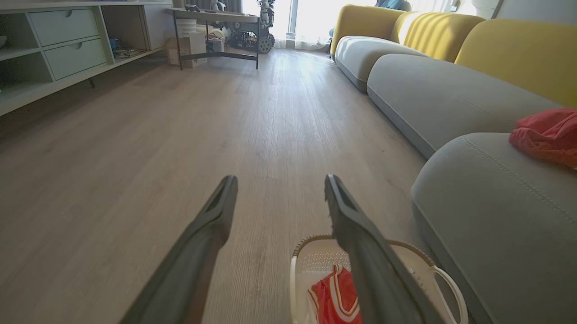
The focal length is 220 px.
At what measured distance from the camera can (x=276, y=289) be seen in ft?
1.72

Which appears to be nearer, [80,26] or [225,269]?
[225,269]

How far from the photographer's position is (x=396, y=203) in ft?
2.70

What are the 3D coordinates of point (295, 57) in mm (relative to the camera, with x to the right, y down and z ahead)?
(107, -1668, 3183)

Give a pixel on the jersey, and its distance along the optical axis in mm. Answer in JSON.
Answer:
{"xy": [336, 299], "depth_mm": 440}

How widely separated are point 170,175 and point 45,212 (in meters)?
0.38

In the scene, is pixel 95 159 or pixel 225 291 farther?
pixel 95 159

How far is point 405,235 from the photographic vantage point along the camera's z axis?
2.291 feet

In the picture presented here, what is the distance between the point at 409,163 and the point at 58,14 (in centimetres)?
184.4

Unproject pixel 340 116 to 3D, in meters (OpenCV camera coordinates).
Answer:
(0.353, -0.370, 1.472)

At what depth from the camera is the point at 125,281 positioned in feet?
1.67

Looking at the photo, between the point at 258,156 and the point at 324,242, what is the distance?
0.60 meters

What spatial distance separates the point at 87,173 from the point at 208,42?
2306 millimetres

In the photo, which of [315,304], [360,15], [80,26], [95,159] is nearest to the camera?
[315,304]

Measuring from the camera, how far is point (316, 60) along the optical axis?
124.24 inches

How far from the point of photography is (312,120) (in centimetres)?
137.9

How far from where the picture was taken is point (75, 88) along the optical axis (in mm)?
1453

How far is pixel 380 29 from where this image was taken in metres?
2.67
